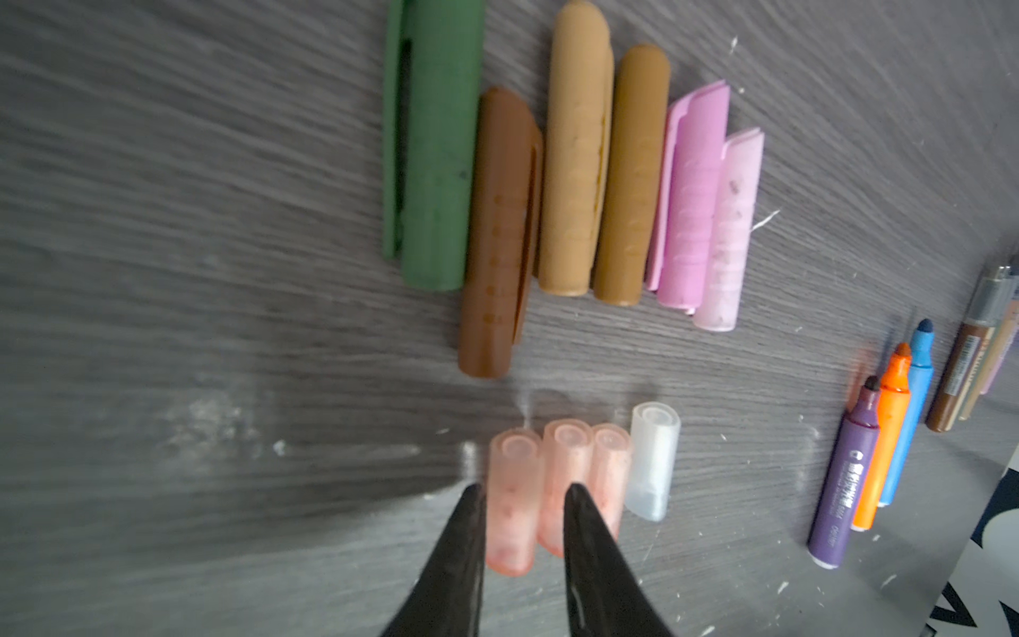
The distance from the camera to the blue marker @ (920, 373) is 8.3 in.
